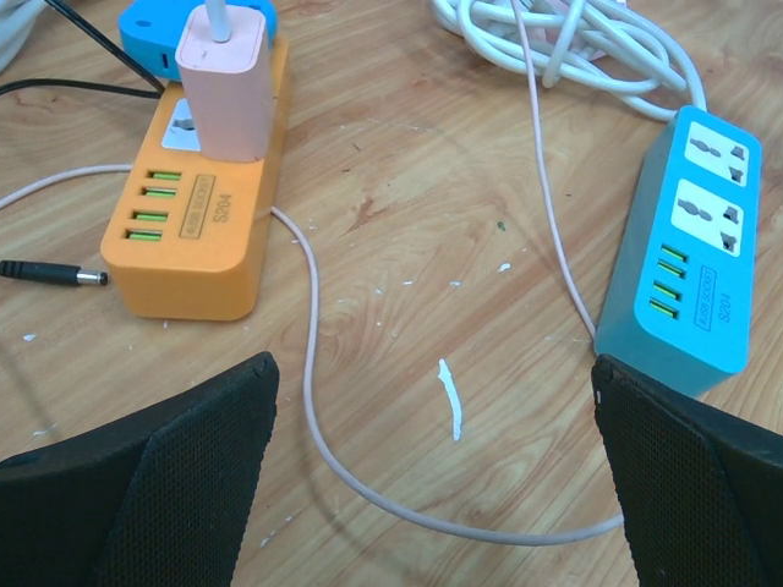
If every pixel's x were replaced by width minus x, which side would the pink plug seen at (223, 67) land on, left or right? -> right
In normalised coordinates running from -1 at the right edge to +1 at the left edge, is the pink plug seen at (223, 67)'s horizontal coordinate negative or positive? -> positive
